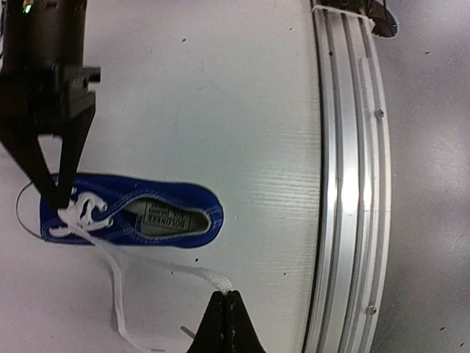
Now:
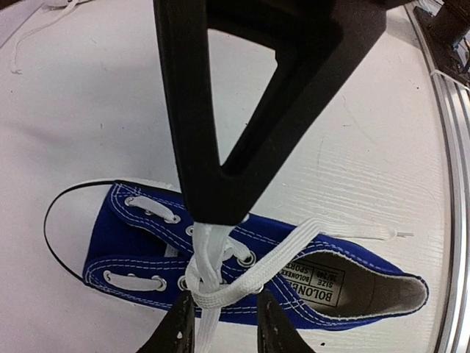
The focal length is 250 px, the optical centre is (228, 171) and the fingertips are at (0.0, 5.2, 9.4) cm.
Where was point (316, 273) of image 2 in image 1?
[171, 208]
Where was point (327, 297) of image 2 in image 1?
[181, 224]
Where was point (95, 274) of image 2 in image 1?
[46, 232]
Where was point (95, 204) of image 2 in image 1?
[38, 193]
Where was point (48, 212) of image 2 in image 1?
[17, 203]
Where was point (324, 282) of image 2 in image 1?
[177, 214]
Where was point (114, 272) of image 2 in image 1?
[53, 228]
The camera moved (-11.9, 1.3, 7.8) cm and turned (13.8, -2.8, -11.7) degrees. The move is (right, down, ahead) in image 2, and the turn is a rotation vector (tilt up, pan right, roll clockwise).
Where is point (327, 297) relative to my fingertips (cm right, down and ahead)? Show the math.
In image 1: (181, 224)
Lens distortion: too large to triangulate
Depth by eye ≈ 14.9 cm
Right of the camera ≈ 6.9 cm
Down from the camera ≈ 8.7 cm
From the fingertips = (right, down, depth) - fingertips = (6.9, 8.7, 14.9) - (0.0, 5.2, 9.4) = (6.9, 3.5, 5.5) cm
Between the fingers? no
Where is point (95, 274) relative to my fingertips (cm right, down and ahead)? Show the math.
In image 1: (46, 232)
Lens distortion: too large to triangulate
Depth by eye ≈ 13.0 cm
Right of the camera ≈ -8.2 cm
Down from the camera ≈ 6.3 cm
From the fingertips = (right, down, depth) - fingertips = (-8.2, 6.3, 13.0) - (0.0, 5.2, 9.4) = (-8.2, 1.1, 3.6) cm
Between the fingers? no
